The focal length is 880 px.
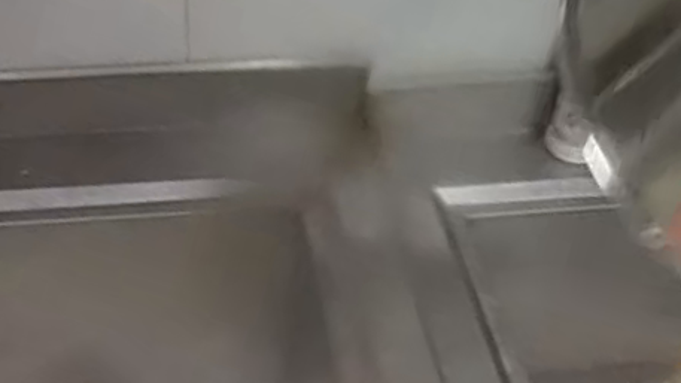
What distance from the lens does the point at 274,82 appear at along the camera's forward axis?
3.383ft

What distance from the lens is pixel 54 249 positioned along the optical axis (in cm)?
114.4

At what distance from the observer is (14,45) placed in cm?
109.6

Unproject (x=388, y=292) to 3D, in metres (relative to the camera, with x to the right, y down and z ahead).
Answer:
(0.042, 0.093, 0.802)

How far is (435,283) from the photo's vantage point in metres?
0.816

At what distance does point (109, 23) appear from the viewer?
1149mm

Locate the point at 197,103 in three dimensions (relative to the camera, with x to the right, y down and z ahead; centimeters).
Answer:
(-16.7, -10.0, 102.2)

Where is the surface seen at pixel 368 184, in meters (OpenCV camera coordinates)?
(0.026, -0.006, 0.876)

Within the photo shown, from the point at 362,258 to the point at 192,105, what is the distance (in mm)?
324

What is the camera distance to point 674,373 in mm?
1265

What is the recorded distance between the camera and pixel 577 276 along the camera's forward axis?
127.4 cm

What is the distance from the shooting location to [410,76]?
3.000 feet

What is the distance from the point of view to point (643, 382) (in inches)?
49.82

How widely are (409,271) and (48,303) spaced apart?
565 millimetres
